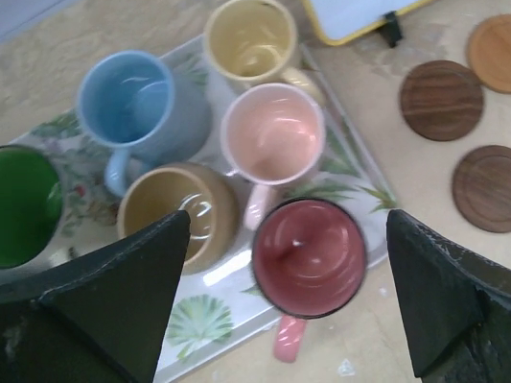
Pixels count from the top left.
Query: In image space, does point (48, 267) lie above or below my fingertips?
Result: below
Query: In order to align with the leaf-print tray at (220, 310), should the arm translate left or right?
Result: left
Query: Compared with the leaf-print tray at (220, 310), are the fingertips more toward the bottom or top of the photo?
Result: top
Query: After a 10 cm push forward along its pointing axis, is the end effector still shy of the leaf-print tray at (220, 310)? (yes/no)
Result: no
